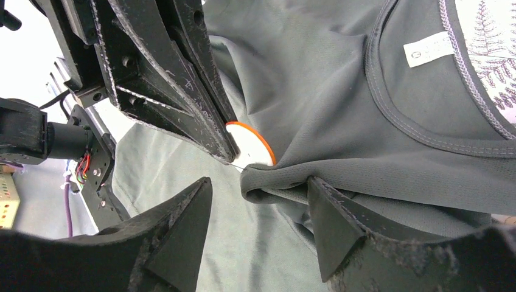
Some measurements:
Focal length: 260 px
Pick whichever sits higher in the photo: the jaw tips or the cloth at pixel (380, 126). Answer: the cloth at pixel (380, 126)
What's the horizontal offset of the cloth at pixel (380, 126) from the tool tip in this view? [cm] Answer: right 9.5 cm
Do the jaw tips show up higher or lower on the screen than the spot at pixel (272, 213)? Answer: higher
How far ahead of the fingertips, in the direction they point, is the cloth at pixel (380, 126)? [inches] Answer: 2.5 in
